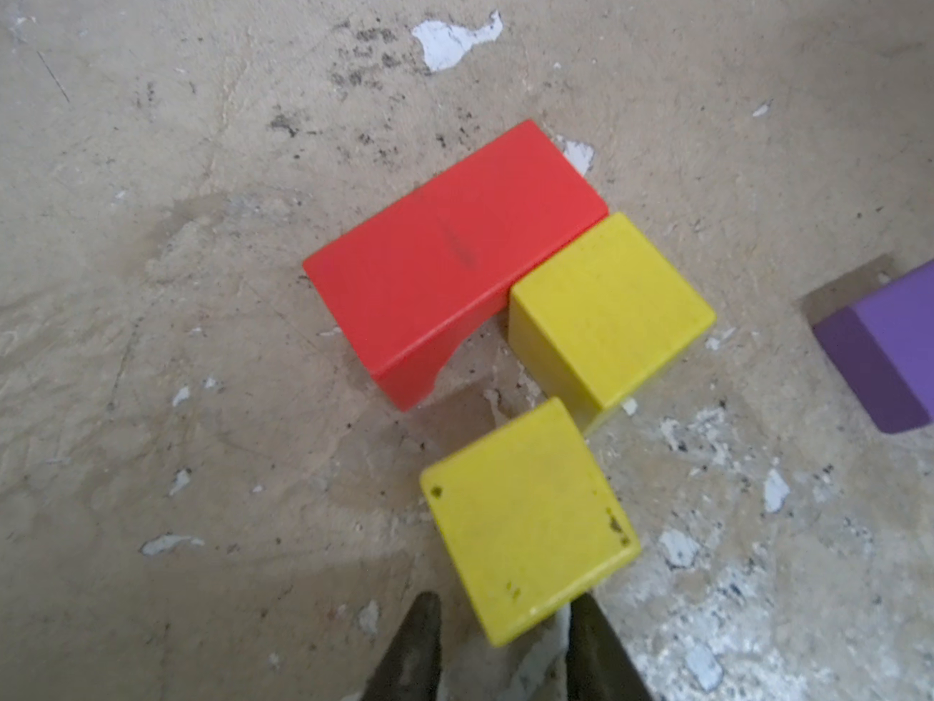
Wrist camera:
[request] What distance is the red block located at (422, 271) from the camera at?
[reply] 9.8 cm
[request] Please work out how wide the yellow block located at (536, 530) is.
[reply] 2.9 cm
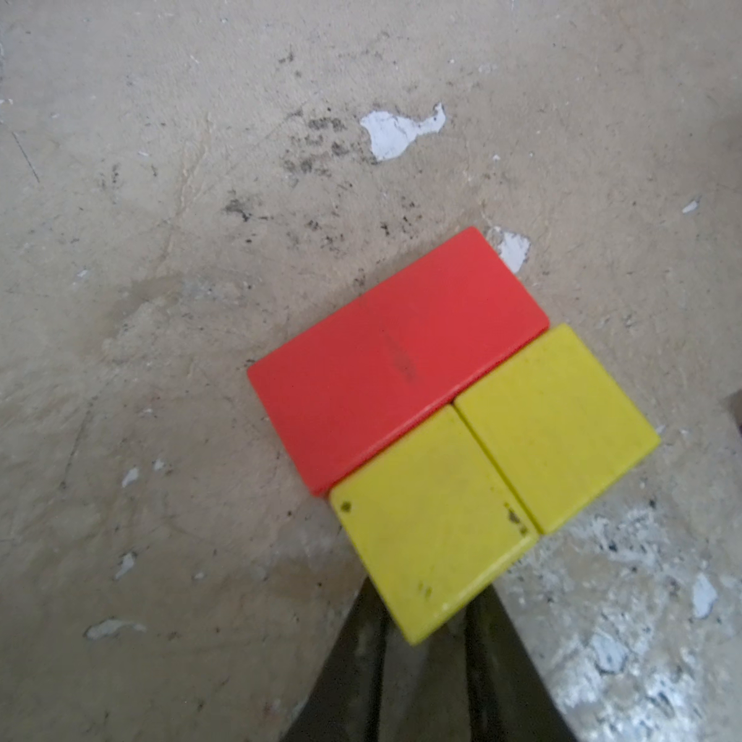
[request] What distance is the red block located at (373, 369) from the camera at?
[reply] 8.7 cm
